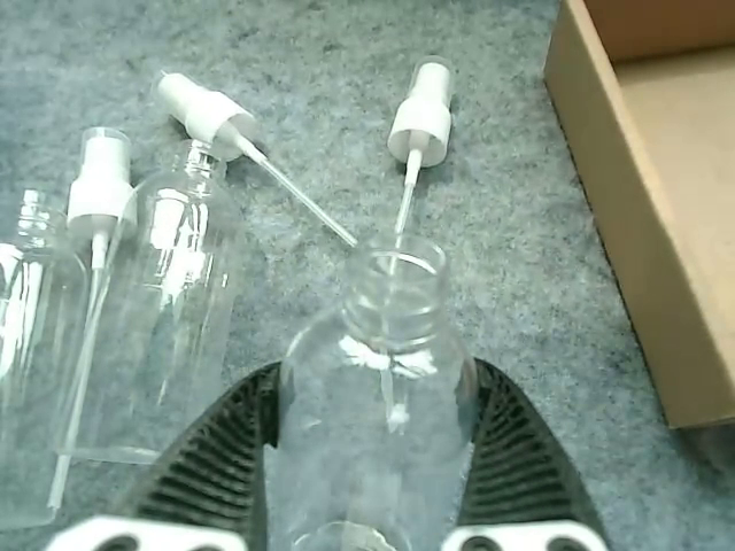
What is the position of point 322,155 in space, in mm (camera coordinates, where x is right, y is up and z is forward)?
(-24, 50, 214)

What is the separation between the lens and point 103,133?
20.3cm

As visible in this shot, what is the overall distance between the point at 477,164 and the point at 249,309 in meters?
0.106

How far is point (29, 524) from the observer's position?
0.545ft

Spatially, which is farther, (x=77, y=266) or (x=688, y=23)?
(x=688, y=23)

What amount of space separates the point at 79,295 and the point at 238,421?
0.121 meters

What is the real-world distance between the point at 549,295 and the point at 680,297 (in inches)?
1.81

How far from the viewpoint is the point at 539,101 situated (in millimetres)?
219

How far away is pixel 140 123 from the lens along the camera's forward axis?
0.224 meters

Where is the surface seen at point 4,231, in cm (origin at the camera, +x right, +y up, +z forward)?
(-15.0, 1.8, 20.7)

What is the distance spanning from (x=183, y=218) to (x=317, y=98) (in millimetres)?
88

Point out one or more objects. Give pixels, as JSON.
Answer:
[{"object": "clear bottle", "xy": [374, 442]}]

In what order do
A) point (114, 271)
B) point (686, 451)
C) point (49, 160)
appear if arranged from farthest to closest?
1. point (49, 160)
2. point (114, 271)
3. point (686, 451)

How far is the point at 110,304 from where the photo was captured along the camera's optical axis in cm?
19.2

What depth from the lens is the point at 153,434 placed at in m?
0.175

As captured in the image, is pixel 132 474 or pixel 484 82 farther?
pixel 484 82

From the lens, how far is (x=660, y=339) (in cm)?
16.2

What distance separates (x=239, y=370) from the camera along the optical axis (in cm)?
18.3
